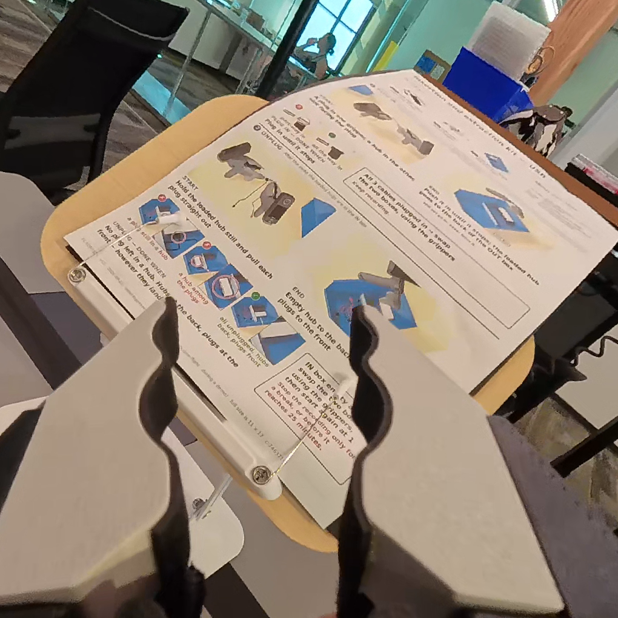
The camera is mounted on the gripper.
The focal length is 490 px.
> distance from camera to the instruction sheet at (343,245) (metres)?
Approx. 0.382 metres.
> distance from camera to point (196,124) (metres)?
Approx. 0.426 metres.
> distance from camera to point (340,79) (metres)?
Approx. 0.494 metres.
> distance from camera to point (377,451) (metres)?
Approx. 0.083 metres.
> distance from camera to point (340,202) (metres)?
Approx. 0.399 metres.
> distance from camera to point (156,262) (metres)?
Approx. 0.361 metres.
